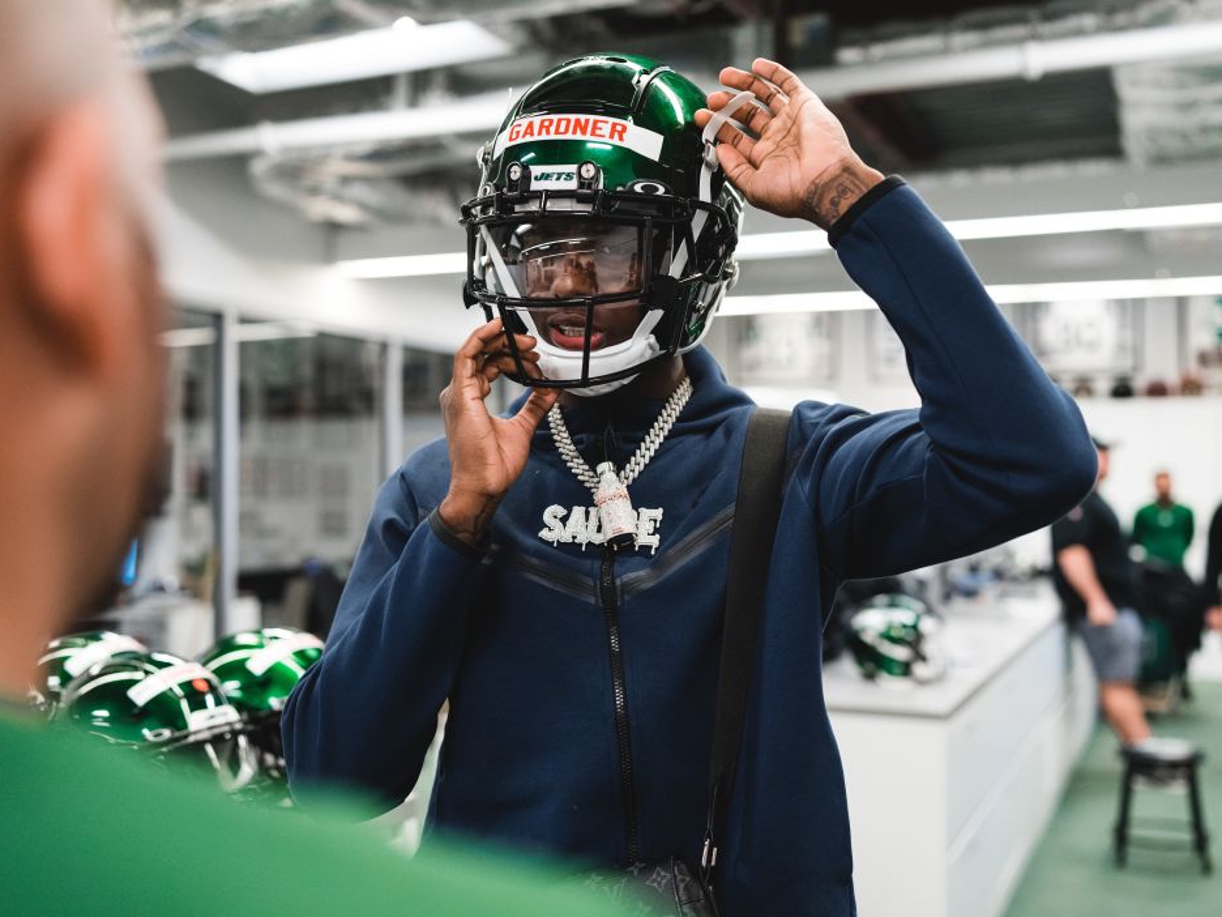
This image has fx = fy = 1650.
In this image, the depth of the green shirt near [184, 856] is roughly 0.97 meters.
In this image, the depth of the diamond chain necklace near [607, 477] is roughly 1.31 meters.
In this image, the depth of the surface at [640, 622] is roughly 1.29 meters.
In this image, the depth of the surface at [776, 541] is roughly 1.27 meters.
